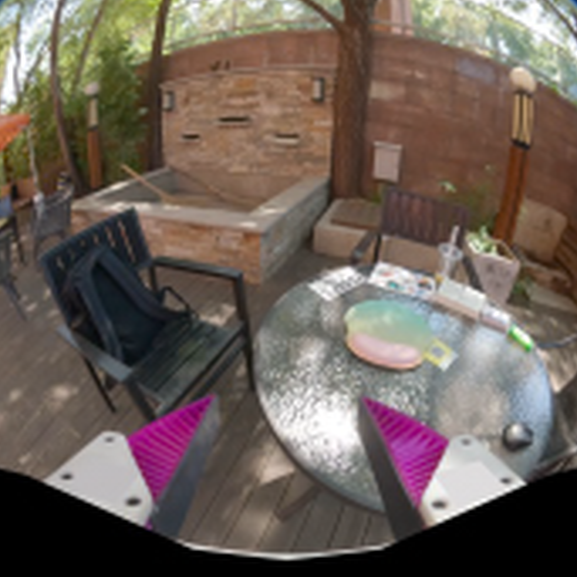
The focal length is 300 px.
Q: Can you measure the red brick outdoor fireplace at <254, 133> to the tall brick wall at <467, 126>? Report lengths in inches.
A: 105
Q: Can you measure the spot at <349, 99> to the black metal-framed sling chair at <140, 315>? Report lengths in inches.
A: 118
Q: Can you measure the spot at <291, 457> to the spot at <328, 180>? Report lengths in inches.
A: 132
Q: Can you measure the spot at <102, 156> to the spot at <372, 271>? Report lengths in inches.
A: 172
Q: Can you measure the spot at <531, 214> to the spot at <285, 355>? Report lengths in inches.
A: 149
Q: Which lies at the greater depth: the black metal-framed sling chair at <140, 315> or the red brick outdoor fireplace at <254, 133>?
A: red brick outdoor fireplace
